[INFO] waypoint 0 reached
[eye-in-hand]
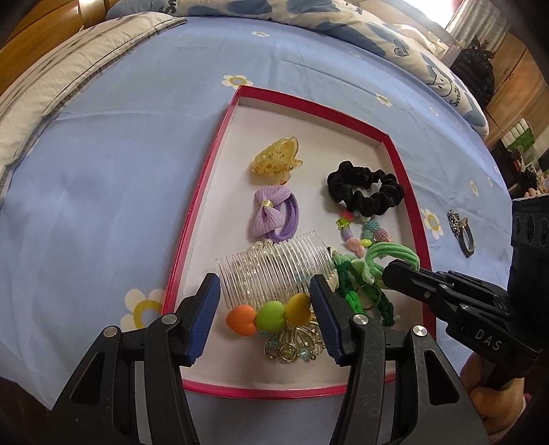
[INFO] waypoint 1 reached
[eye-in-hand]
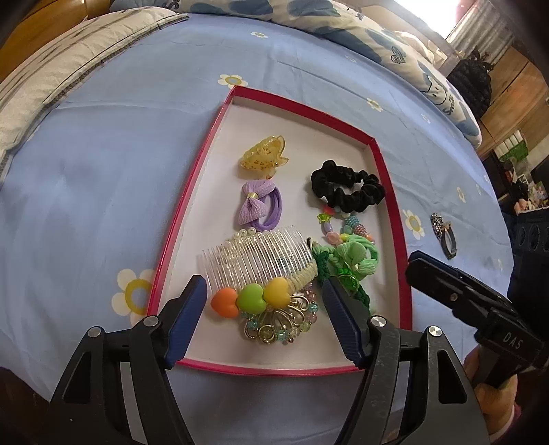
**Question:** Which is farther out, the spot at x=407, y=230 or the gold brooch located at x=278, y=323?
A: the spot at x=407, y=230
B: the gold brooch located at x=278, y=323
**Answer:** A

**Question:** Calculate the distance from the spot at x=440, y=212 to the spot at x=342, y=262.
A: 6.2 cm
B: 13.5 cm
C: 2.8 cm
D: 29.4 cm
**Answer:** D

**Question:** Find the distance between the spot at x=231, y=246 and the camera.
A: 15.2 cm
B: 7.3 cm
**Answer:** A

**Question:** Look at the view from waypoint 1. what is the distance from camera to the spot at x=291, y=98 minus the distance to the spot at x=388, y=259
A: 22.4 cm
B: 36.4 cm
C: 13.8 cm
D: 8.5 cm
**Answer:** D

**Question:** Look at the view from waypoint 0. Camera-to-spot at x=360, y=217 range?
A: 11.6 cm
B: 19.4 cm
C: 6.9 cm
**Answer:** B

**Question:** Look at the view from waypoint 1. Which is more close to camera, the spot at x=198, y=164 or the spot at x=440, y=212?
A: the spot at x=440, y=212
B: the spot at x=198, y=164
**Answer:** B

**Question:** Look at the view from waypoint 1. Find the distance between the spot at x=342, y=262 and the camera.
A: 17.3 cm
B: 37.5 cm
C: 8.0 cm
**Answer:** A

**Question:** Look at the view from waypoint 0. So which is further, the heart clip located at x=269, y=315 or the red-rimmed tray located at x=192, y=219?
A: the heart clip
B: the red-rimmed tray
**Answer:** B

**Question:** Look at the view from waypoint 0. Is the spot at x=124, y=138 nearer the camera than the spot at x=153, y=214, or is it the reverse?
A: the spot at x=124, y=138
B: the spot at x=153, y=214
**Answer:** B

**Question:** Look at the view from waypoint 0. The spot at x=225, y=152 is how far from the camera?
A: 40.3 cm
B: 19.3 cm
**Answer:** B

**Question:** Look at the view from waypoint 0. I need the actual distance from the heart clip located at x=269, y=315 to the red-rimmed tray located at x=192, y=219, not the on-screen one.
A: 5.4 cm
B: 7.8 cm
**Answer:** B

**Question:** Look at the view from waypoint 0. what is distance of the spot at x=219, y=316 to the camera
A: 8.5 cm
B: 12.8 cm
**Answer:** B

